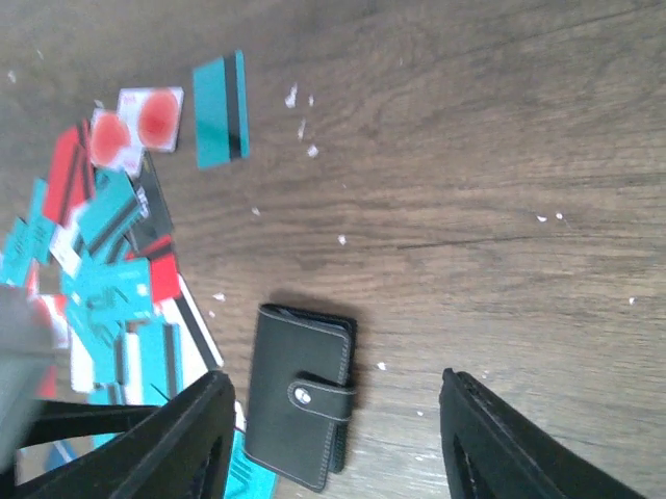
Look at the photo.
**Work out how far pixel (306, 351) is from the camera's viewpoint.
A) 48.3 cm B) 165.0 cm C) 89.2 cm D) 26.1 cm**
D

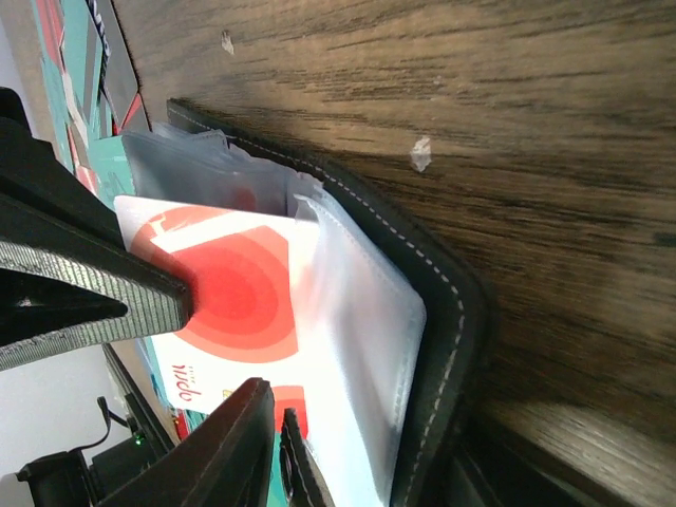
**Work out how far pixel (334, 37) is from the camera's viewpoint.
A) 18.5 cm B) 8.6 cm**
B

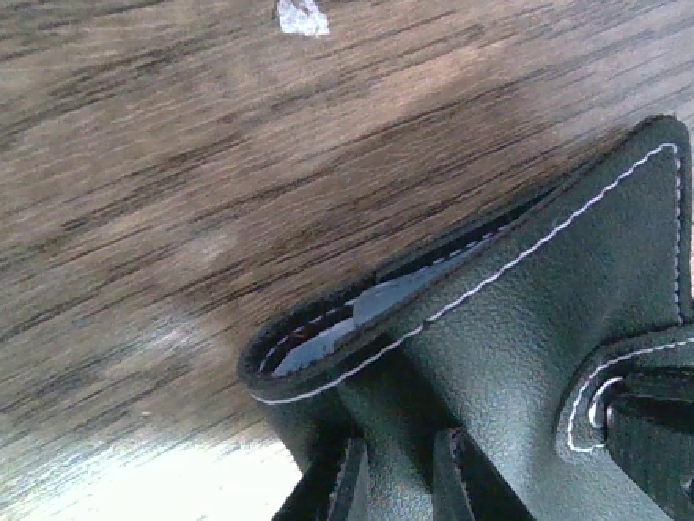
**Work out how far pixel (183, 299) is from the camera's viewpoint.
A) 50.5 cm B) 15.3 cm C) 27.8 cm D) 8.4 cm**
D

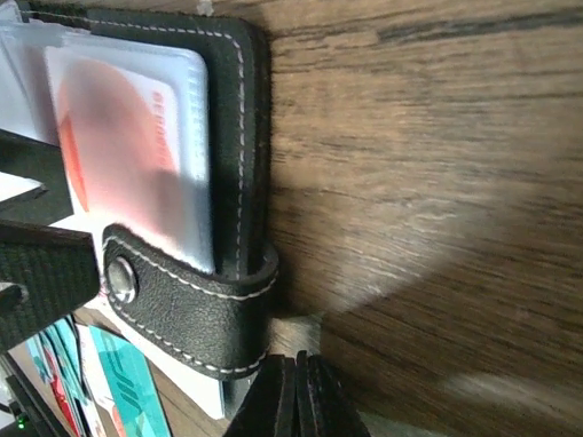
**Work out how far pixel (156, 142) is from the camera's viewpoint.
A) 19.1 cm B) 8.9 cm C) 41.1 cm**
B

